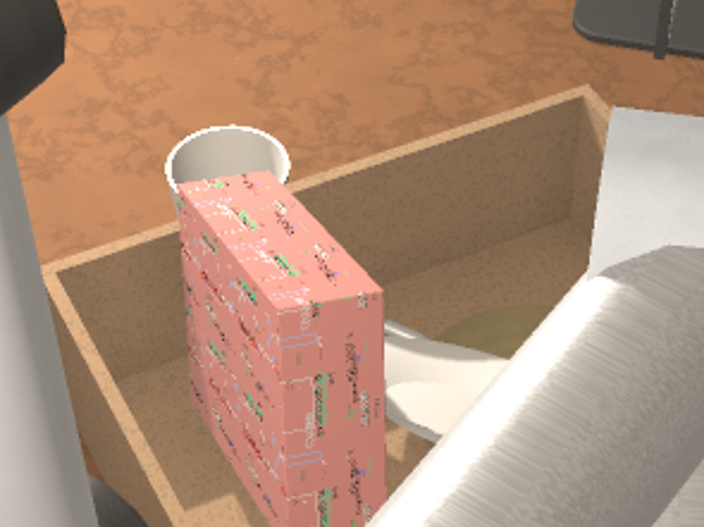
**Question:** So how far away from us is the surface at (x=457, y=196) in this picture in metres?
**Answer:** 1.28 m

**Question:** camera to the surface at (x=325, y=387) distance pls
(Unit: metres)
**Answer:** 1.02 m

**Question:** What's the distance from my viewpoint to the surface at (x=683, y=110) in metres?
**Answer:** 1.44 m

